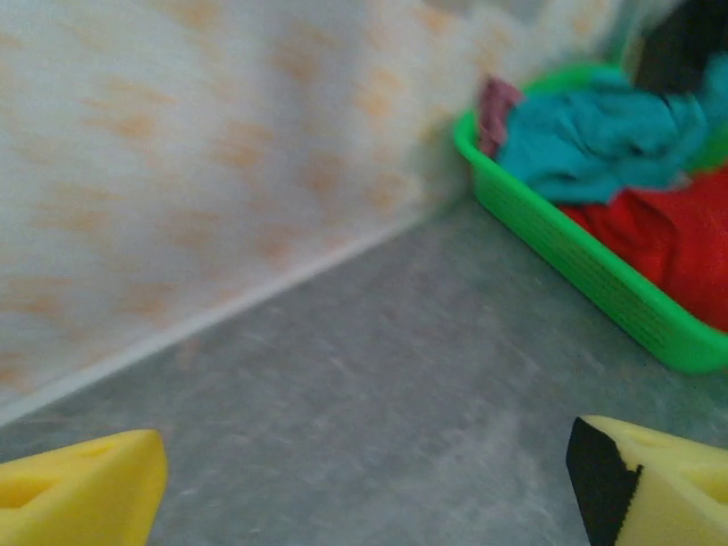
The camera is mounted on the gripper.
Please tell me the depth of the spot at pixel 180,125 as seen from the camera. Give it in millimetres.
Maybe 356 millimetres.
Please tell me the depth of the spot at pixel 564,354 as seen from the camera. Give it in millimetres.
I'd say 424 millimetres.
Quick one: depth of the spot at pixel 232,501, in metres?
The camera is 0.363 metres from the spot at pixel 232,501.
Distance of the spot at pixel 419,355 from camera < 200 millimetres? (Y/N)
N
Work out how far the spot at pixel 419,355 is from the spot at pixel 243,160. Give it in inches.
~9.7 inches
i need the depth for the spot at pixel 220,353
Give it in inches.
Somewhere near 17.7 inches.
